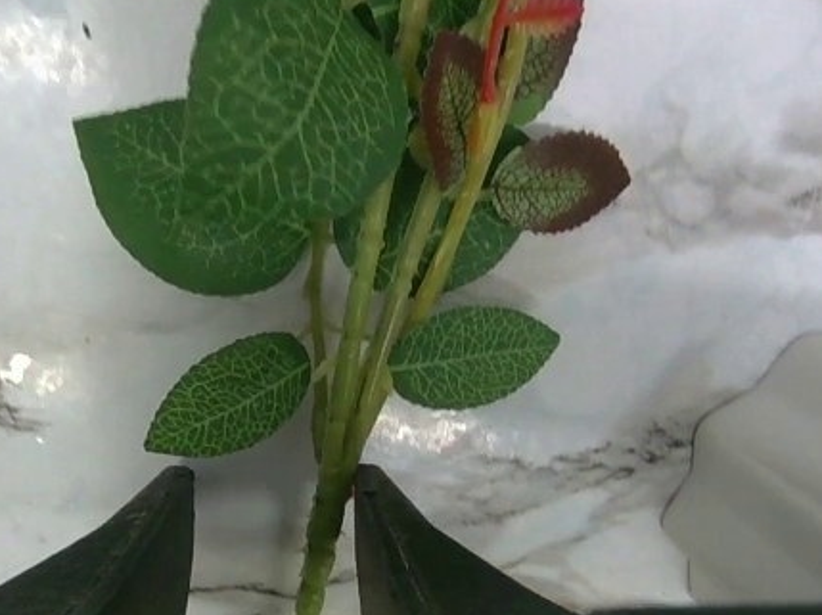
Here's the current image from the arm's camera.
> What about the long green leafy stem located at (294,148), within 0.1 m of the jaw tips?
Yes
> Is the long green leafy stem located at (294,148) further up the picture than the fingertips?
Yes
